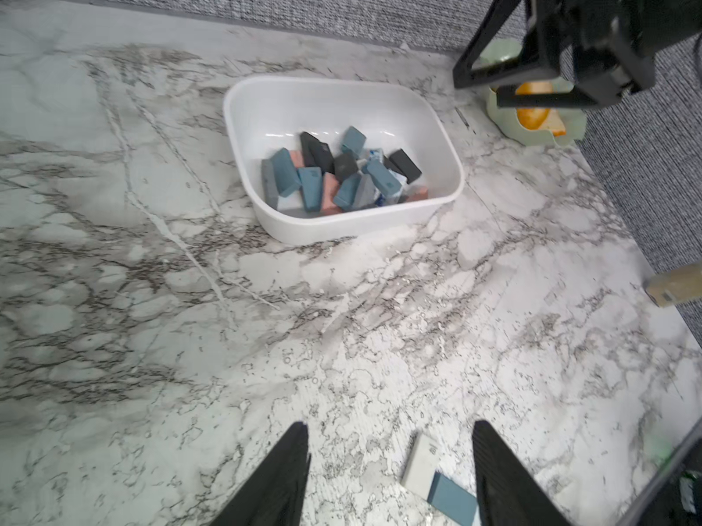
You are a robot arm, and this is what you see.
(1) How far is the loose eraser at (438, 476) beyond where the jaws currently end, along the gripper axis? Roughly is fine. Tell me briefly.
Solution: Close to 0.10 metres.
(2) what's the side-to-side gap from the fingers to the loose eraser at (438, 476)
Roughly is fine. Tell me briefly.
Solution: Maybe 0.05 metres right.
